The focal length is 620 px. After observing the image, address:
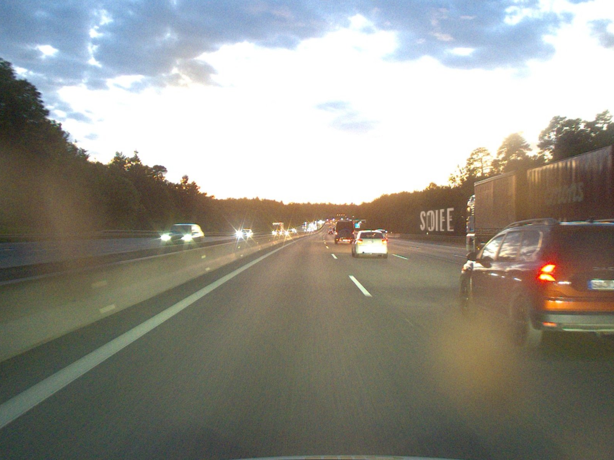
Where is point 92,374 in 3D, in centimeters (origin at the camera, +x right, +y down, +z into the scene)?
(-225, 145, 656)

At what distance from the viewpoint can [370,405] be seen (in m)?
5.54

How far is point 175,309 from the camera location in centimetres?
1191

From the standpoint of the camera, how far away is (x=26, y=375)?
650 centimetres

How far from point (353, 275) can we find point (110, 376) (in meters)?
15.4

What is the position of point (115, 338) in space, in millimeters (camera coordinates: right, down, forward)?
(-2673, 1448, 8741)

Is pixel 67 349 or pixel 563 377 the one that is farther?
pixel 67 349

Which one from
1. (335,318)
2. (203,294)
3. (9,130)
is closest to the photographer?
(335,318)

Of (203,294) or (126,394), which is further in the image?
(203,294)

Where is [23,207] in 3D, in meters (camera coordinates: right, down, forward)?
(-34.11, -2.63, 75.52)

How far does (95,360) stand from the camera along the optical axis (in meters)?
7.31

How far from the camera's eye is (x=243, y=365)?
710 cm

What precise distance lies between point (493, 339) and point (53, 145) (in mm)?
77082

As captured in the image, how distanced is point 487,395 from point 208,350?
12.0ft

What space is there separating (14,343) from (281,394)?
350 centimetres

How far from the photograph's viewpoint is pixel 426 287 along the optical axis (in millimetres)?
16858

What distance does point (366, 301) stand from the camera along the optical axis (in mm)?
13653

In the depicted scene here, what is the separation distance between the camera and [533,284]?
26.0 feet

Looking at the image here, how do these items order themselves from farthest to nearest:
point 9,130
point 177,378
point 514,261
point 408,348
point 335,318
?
point 9,130
point 335,318
point 514,261
point 408,348
point 177,378

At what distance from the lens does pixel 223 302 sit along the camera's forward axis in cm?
1312

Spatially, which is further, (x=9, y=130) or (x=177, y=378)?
(x=9, y=130)

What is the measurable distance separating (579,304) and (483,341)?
241 cm

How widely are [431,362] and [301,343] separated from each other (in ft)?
6.27
